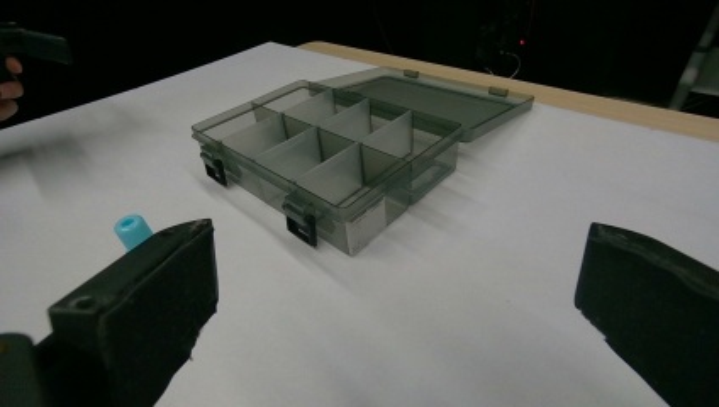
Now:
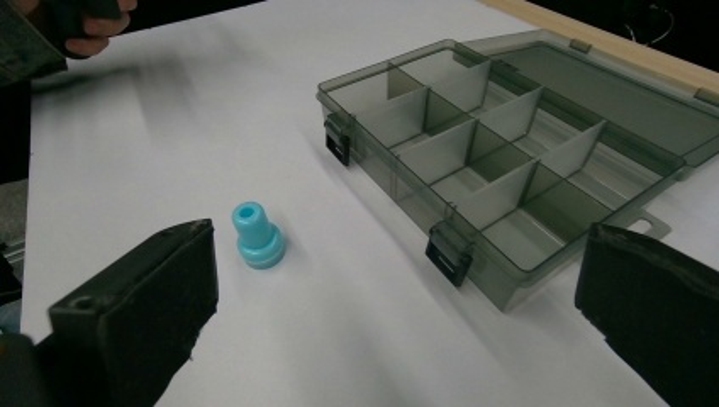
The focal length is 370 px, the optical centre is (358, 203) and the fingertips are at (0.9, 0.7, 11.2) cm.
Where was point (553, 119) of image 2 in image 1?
[384, 121]
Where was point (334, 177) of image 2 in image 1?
[217, 197]
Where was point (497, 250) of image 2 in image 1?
[323, 200]
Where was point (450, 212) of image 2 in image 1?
[293, 188]
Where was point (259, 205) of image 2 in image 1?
[139, 216]
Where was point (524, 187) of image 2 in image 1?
[360, 167]
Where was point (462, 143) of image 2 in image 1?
[312, 147]
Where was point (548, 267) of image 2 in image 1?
[361, 202]
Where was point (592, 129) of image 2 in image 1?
[401, 118]
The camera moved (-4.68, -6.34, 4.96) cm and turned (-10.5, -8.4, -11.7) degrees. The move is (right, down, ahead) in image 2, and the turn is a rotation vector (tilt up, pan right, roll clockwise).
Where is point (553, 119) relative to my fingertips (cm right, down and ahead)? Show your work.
In image 1: (384, 121)
Lens distortion: small
Without the rotation = (384, 121) rotated by (10.5, 8.4, 11.7) degrees = (468, 57)
Disparity in x = 468 − 553 = -85 px
Pixels from centre = 468 − 358 = 110 px
Depth = (focal length × move right − pixels from centre × move ahead) ÷ disparity = (370 × (-4.68) − 110 × 4.96) ÷ (-85) = (-1731.6 − 545.6) ÷ (-85) = -2277.2 ÷ (-85) = 26.8 cm
Right of the camera = (x − centre x) × depth ÷ focal length = (553 − 358) × 26.8 ÷ 370 = 14.1 cm
Down from the camera = (y − centre y) × depth ÷ focal length = (119 − 203) × 26.8 ÷ 370 = -6.1 cm
Offset = (right, down, depth) − fingertips = (14.1, -6.1, 26.8) − (0.9, 0.7, 11.2) = (13.2, -6.8, 15.6) cm
Would the fingertips close on that exact spot? no
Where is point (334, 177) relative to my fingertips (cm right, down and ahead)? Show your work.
In image 1: (217, 197)
Lens distortion: small
Without the rotation = (217, 197) rotated by (10.5, 8.4, 11.7) degrees = (284, 107)
Disparity in y = 107 − 177 = -70 px
Pixels from centre = 107 − 203 = -96 px
Depth = (focal length × move down − pixels from centre × move ahead) ÷ disparity = (370 × (-6.34) − (-96) × 4.96) ÷ (-70) = (-2345.8 − (-476.16)) ÷ (-70) = -1869.64 ÷ (-70) = 26.7 cm
Right of the camera = (x − centre x) × depth ÷ focal length = (334 − 358) × 26.7 ÷ 370 = -1.7 cm
Down from the camera = (y − centre y) × depth ÷ focal length = (177 − 203) × 26.7 ÷ 370 = -1.9 cm
Offset = (right, down, depth) − fingertips = (-1.7, -1.9, 26.7) − (0.9, 0.7, 11.2) = (-2.6, -2.6, 15.5) cm
Would the fingertips close on that exact spot? no
